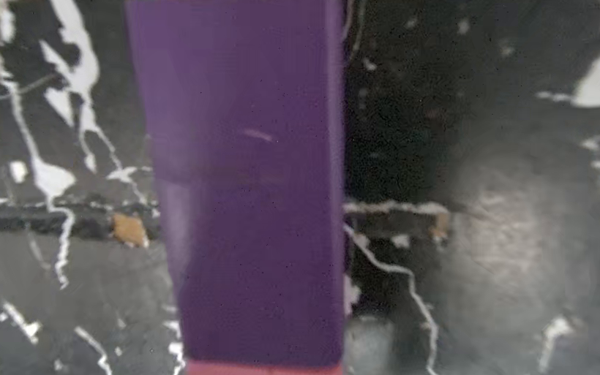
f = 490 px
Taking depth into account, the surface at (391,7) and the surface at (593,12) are 3.0 centimetres apart.
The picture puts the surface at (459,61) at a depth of 7.7 centimetres.
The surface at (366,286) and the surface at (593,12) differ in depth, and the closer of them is the surface at (593,12).
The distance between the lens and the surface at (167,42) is 6.5 centimetres.
